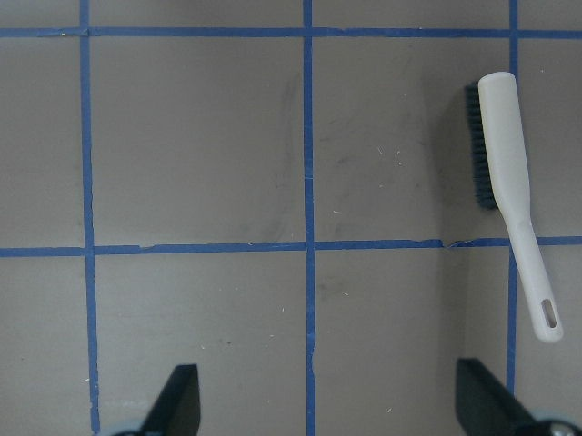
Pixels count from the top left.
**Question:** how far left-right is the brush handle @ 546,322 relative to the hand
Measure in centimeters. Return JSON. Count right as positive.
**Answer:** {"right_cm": 23.1}

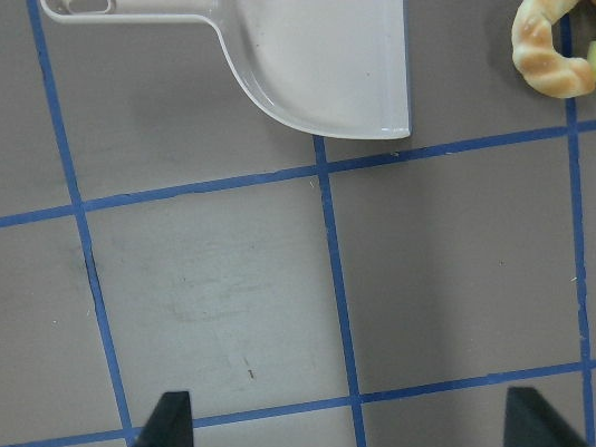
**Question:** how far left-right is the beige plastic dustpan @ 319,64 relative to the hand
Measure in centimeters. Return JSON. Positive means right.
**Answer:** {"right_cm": -1.1}

